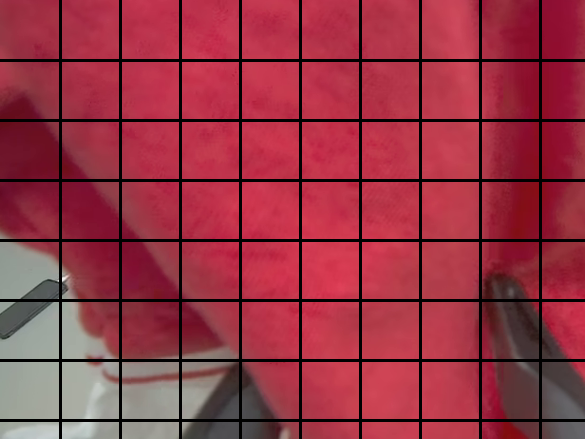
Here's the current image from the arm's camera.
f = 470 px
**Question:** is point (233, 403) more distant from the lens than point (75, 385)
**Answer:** no

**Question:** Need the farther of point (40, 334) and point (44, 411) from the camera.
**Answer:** point (40, 334)

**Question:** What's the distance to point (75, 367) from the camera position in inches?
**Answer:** 36.4

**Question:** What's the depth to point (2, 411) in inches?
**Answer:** 35.1

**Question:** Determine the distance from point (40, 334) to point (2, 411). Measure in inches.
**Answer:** 7.3

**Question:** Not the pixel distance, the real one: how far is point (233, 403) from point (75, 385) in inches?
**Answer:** 36.4

